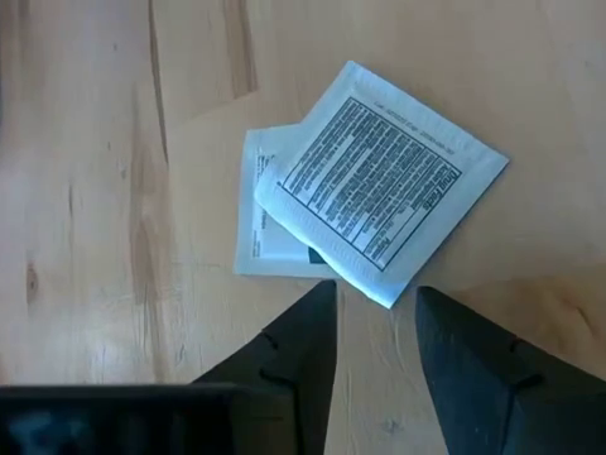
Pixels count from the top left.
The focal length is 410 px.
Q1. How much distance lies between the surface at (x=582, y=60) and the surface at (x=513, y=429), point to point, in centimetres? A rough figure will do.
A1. Around 9 centimeters.

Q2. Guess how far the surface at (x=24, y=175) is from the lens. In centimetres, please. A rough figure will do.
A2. Looks like 20 centimeters.

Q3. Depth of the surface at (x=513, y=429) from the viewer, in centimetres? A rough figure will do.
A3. Around 6 centimeters.

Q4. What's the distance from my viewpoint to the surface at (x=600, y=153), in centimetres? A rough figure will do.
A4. Looks like 9 centimeters.

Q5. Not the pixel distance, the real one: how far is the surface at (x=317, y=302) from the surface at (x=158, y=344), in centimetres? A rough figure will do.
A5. Somewhere around 8 centimeters.

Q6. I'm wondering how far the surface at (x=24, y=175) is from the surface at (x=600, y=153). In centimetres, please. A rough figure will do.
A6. ~23 centimeters

